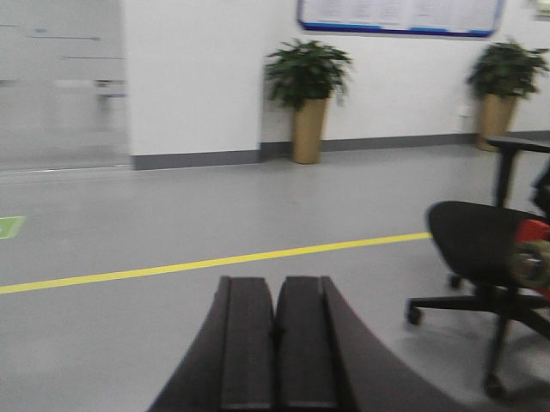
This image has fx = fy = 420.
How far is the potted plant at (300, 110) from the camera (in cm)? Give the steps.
True size ≈ 96.1 cm
Opposite edges: (292, 157), (313, 40)
Size in pixels = √((313 − 292)² + (157 − 40)²) = 119 px
Distance from the camera = focal length × true size / size in pixels = 420 × 96.1 / 119 = 339.2 cm
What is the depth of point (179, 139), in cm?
322.4
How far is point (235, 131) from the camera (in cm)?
333.9
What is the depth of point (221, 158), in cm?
336.9
